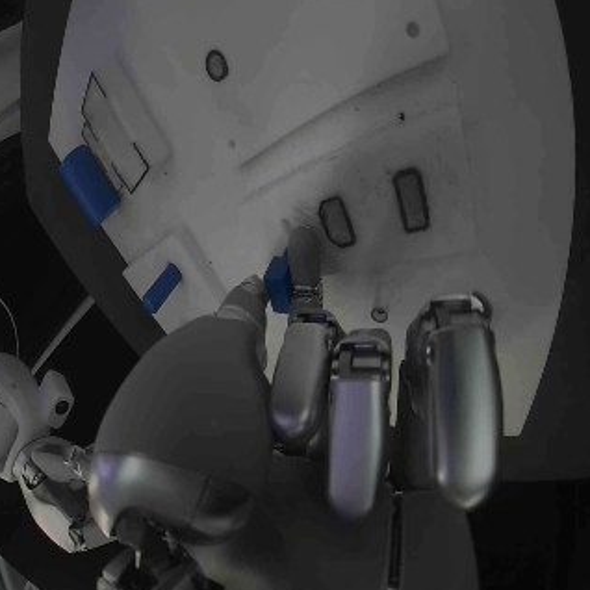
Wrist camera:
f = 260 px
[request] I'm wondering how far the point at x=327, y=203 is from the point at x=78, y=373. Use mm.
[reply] 1692 mm
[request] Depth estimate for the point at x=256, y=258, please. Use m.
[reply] 0.176 m
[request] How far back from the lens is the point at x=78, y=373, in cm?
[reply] 112.4 cm
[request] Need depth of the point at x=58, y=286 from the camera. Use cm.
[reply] 104.4 cm
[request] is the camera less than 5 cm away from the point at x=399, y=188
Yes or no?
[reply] No
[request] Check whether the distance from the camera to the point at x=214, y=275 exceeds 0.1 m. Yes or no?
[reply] Yes
